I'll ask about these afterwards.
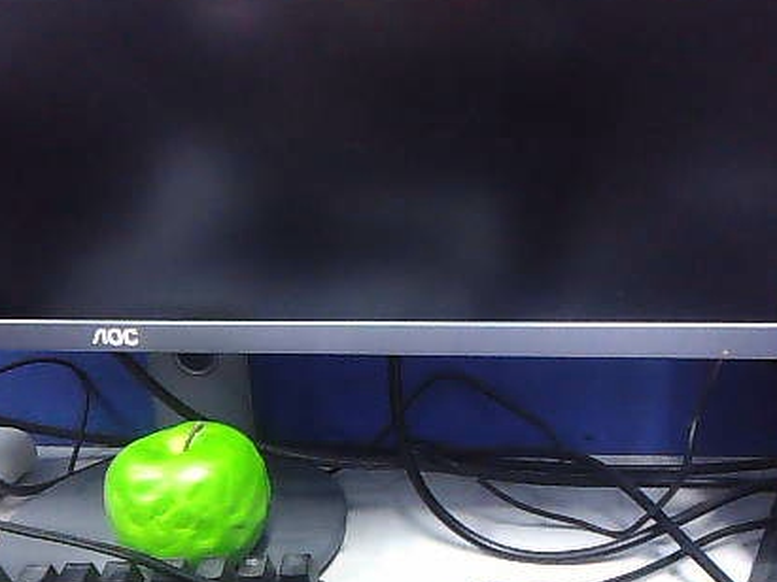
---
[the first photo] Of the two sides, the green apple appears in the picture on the left.
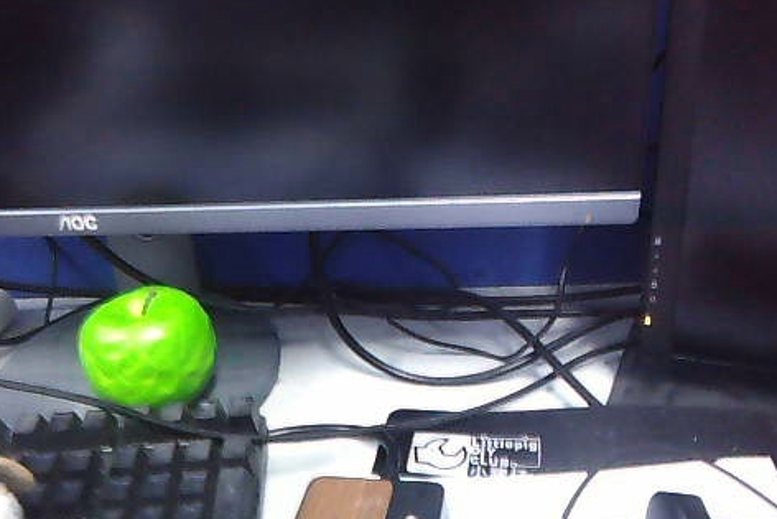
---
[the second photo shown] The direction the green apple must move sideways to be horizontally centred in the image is right.
